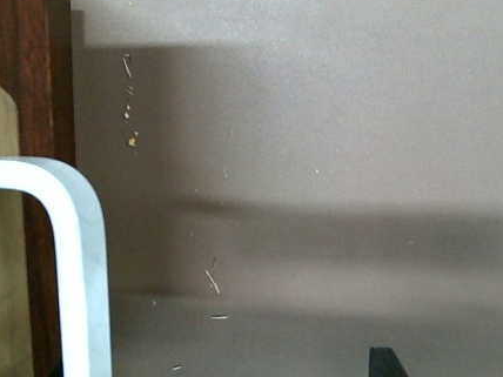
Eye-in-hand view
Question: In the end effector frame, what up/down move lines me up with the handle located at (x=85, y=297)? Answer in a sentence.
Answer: The TCP, moving up or down in the tool frame to center on the handle located at (x=85, y=297), needs to go 3.6 centimeters up.

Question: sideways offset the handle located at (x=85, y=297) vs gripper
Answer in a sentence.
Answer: Relative to the jaws, the side-to-side position of the handle located at (x=85, y=297) is 3.7 centimeters left.

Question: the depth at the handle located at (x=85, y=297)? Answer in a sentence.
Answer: The camera is separated from the handle located at (x=85, y=297) by 12.1 centimeters.

